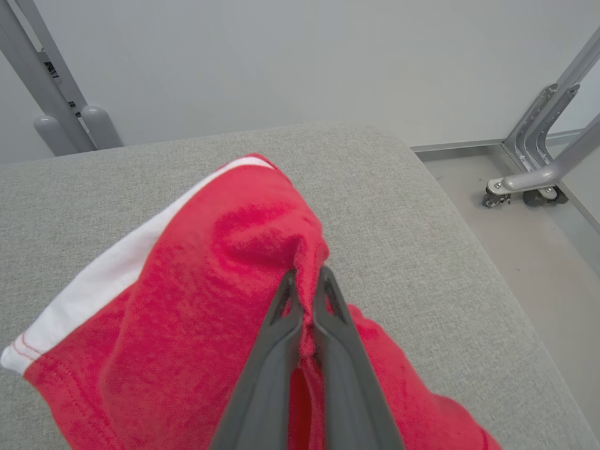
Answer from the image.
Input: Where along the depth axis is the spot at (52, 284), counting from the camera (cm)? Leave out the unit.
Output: 20.3
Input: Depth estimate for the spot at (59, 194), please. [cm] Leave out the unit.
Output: 25.2
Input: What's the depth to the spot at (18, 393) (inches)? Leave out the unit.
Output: 6.4
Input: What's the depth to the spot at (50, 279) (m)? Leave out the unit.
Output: 0.205
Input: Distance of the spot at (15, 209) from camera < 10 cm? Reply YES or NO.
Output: NO.
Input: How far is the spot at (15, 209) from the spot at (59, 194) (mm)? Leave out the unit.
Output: 35
